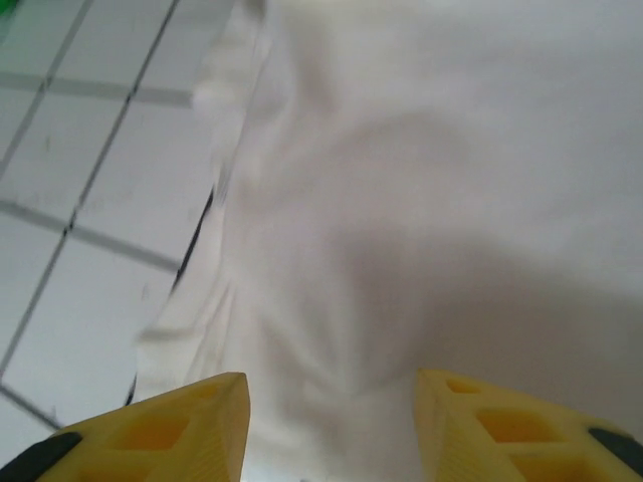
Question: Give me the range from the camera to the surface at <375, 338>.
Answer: It's roughly 16.1 cm from the lens.

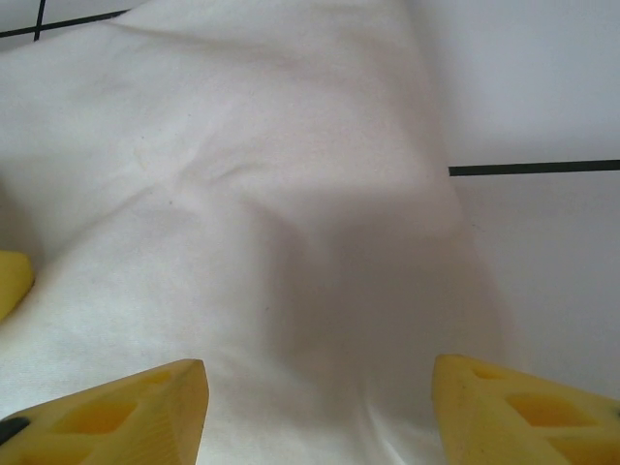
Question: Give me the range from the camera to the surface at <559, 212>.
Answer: It's roughly 13.7 cm from the lens.

